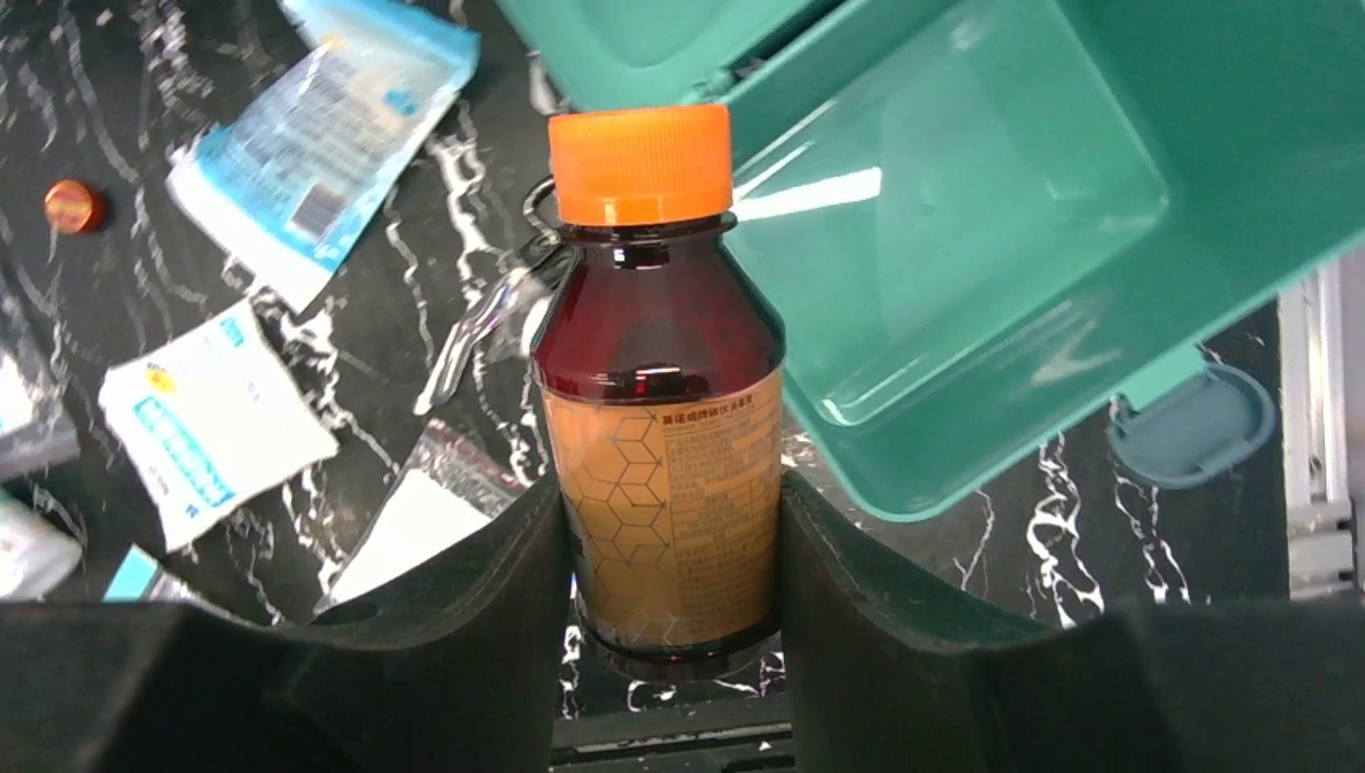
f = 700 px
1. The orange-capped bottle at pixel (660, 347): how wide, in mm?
Approximately 39 mm
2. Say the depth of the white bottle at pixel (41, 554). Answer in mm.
Approximately 370 mm
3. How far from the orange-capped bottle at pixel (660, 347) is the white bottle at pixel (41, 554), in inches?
Approximately 17.4 in
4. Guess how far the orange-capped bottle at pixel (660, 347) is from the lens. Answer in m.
Approximately 0.105 m
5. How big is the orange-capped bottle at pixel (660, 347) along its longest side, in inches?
Approximately 3.8 in
